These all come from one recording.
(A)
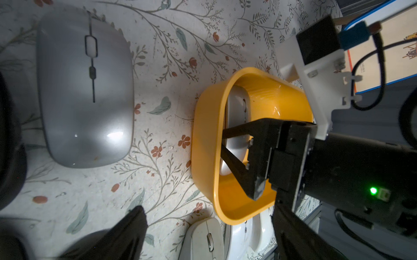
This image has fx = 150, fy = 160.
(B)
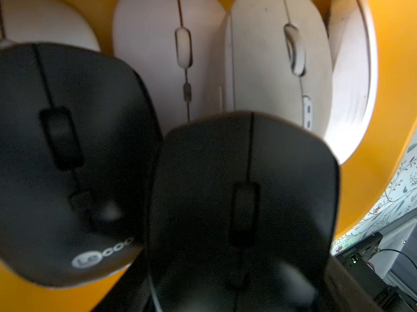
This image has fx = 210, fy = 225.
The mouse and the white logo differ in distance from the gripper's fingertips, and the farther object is the mouse.
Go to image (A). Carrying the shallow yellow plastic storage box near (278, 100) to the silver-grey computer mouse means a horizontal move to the left in the frame.
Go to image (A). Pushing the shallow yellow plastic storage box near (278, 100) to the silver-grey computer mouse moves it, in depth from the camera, closer
